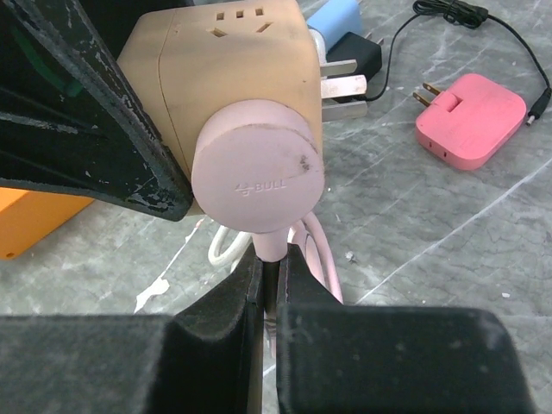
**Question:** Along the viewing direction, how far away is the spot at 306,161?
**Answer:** It's 0.10 m away.

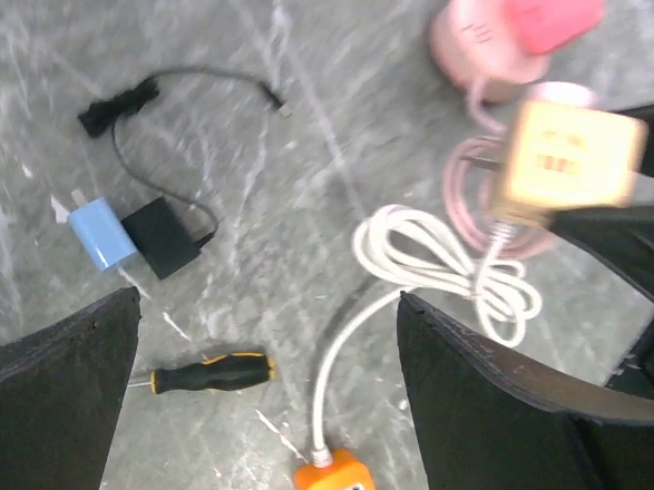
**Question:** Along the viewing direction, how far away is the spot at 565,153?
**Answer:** It's 0.25 m away.

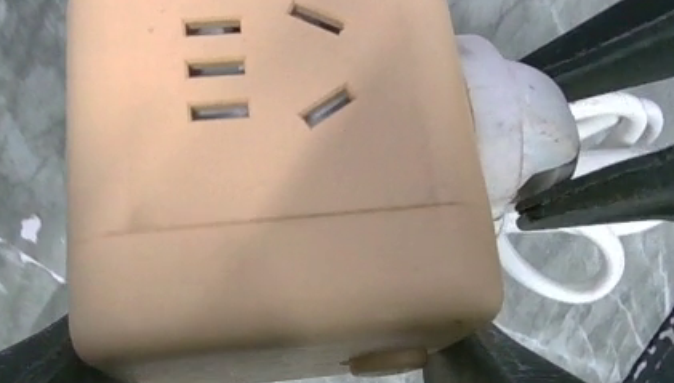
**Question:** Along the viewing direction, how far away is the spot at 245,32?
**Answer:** It's 0.10 m away.

